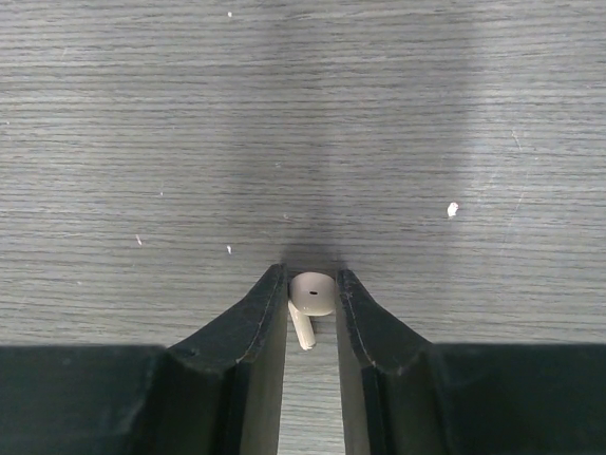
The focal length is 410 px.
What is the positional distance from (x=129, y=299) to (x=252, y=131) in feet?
0.271

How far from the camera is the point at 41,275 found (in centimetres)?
16.5

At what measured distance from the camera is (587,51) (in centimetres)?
12.0

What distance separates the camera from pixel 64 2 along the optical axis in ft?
0.445

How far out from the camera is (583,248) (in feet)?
0.447

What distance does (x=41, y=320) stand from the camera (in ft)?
0.563

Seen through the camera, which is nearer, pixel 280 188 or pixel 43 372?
pixel 43 372

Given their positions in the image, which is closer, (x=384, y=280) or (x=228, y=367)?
(x=228, y=367)

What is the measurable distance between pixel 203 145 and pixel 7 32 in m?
0.074

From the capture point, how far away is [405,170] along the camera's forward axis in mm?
137

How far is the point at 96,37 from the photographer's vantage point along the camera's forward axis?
137mm

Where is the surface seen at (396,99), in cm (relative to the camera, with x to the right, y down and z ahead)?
(3.0, -4.1, 13.1)

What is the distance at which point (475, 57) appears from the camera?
4.90 inches

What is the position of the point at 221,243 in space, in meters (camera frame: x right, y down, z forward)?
(-0.030, 0.006, 0.152)

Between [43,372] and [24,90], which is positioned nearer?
[43,372]

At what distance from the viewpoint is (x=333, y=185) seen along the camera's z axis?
14.1 cm

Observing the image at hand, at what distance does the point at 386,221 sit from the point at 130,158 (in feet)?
0.304

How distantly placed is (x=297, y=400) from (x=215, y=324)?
0.091 meters

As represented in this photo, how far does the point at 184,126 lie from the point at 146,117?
0.044 ft

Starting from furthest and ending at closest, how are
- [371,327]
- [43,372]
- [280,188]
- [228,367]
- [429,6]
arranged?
[280,188]
[429,6]
[371,327]
[228,367]
[43,372]

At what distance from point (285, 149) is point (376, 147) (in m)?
0.030

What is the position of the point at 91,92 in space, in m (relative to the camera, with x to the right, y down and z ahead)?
(-0.072, -0.046, 0.143)

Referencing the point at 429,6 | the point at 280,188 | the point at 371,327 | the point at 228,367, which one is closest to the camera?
the point at 228,367
